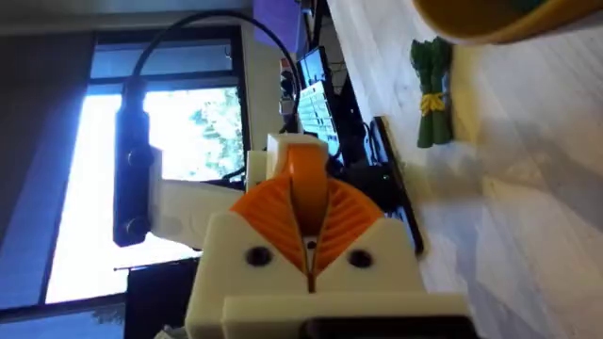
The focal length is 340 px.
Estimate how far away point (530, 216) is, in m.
0.231
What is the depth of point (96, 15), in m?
3.138
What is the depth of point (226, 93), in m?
3.297
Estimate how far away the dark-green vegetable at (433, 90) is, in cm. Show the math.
Physical size ≈ 9.5 cm
Endpoints: (430, 40), (438, 143)
Apparent size = √((438 − 430)² + (143 − 40)²) = 103 px
Distance = focal length × physical size / apparent size = 340 × 9.5 / 103 = 31.4 cm
